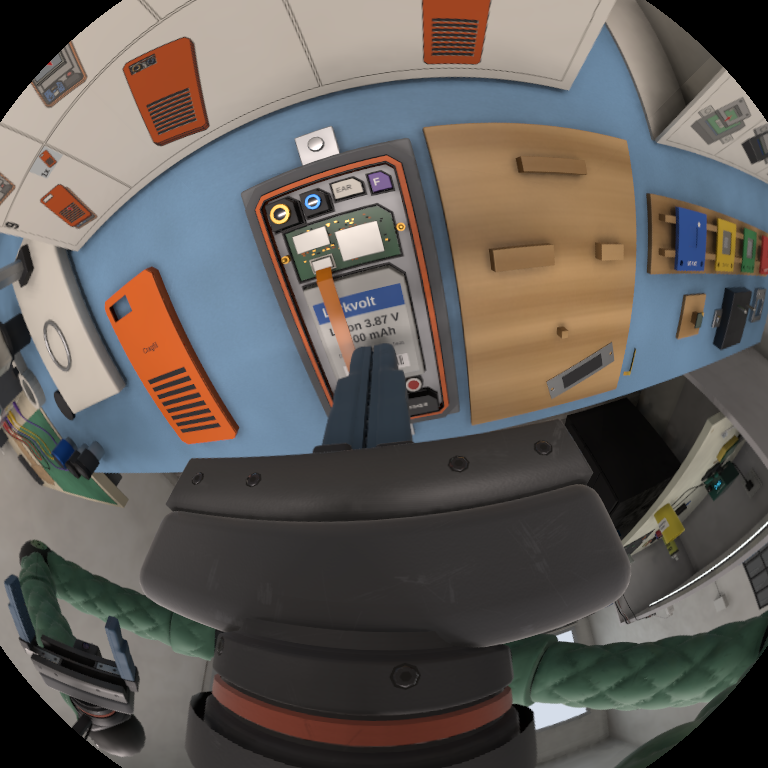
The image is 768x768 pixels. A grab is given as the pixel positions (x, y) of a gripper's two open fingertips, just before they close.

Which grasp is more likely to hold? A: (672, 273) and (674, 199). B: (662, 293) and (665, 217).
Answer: A

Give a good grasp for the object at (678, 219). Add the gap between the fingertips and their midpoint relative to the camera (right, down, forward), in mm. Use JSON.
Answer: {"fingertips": [[677, 278], [678, 195]], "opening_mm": 78, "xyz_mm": [260, -128, 120]}

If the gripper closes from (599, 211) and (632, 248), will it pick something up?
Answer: No

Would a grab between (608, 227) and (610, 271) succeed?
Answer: Yes

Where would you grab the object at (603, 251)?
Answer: [[606, 227], [606, 272]]

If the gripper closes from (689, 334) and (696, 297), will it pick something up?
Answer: Yes

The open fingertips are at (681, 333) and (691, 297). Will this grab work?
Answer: No

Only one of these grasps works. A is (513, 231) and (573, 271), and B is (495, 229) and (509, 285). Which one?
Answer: B

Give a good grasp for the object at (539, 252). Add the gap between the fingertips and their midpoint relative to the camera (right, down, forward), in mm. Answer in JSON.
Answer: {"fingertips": [[517, 228], [523, 282]], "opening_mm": 37, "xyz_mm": [88, -82, 151]}

